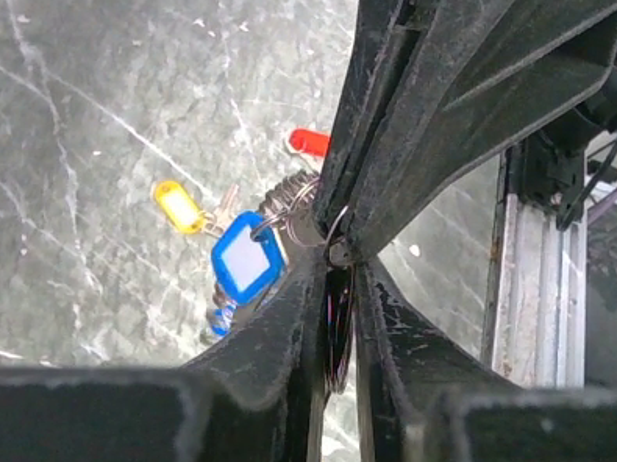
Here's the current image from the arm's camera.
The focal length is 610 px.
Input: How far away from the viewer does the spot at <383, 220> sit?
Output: Approximately 0.123 meters.
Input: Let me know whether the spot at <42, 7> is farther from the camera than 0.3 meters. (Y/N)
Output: Y
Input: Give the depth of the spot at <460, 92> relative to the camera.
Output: 0.120 meters or so.
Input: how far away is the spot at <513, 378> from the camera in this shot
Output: It's roughly 0.509 meters from the lens.
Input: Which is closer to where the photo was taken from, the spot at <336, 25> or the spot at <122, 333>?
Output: Closer: the spot at <122, 333>
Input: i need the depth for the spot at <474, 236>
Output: I'd say 0.554 meters.
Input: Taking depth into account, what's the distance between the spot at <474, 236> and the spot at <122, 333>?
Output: Close to 0.310 meters.
